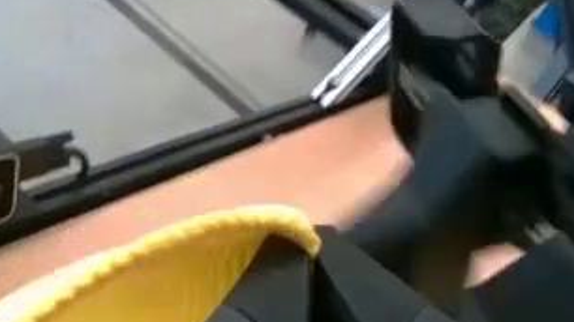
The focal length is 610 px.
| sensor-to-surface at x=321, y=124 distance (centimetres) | 50.0 |
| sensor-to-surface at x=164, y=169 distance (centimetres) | 38.7 |
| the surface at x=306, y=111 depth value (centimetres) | 50.1 |
